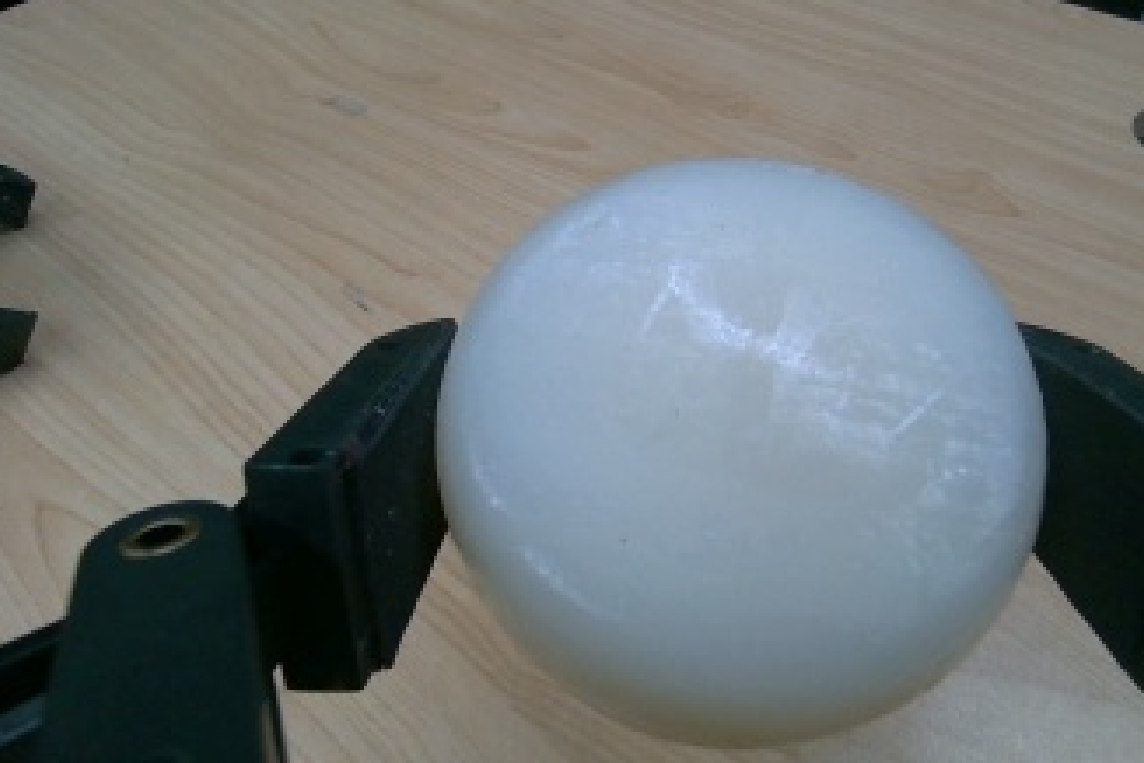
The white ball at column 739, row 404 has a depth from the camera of 74 millimeters.
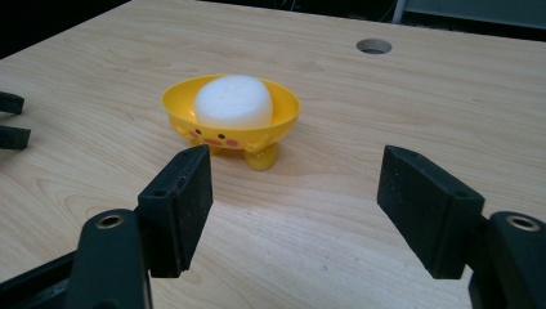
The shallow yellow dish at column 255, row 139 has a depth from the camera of 220 millimeters.
